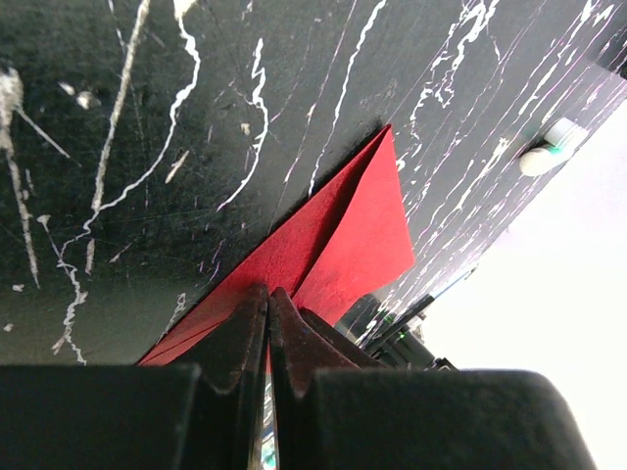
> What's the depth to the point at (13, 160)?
By my estimate, the point at (13, 160) is 0.054 metres from the camera.
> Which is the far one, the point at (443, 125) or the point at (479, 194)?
Between the point at (443, 125) and the point at (479, 194), the greater distance from the camera belongs to the point at (479, 194).
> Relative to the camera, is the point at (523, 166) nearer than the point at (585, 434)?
yes
